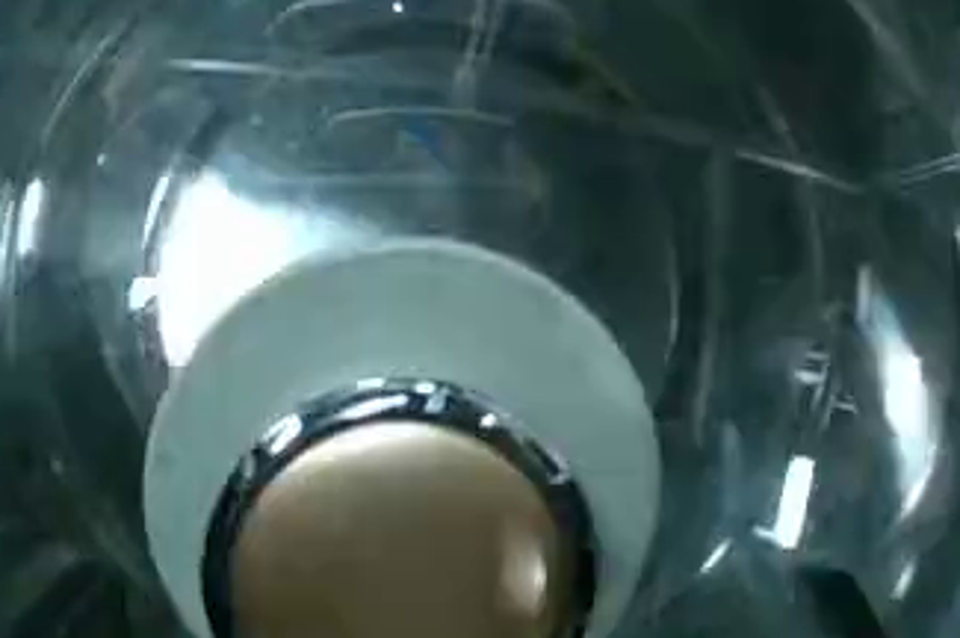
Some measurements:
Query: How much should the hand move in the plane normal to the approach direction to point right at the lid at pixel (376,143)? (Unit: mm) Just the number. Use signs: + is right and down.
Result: [-17, -58]
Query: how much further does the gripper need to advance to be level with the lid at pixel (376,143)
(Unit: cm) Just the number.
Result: 3.5
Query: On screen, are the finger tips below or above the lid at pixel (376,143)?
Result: below
